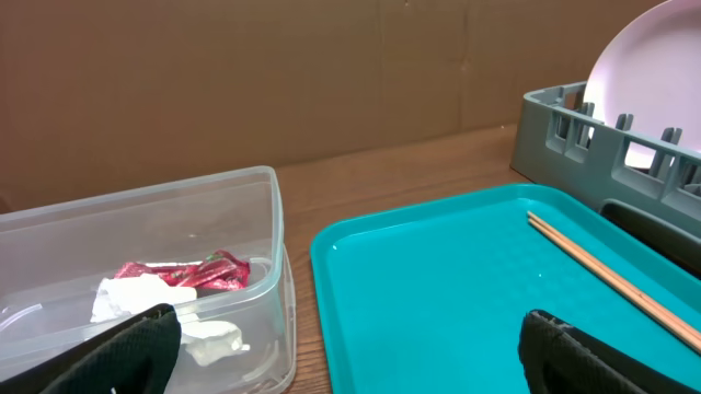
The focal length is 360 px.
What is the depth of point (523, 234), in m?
0.38
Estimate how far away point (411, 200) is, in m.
0.46
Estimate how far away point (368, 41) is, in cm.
53.9
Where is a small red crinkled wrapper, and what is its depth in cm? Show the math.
Pixel: (220, 273)
Endpoints: (126, 262), (248, 272)
Apparent span = sqrt((248 - 126)^2 + (272 - 262)^2) = 122 px
Real span: about 10.9 cm
Distance from the camera = focal length * real span / apparent span = 360 * 10.9 / 122 = 32.2 cm
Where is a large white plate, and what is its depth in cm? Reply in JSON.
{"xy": [643, 83], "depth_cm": 42.0}
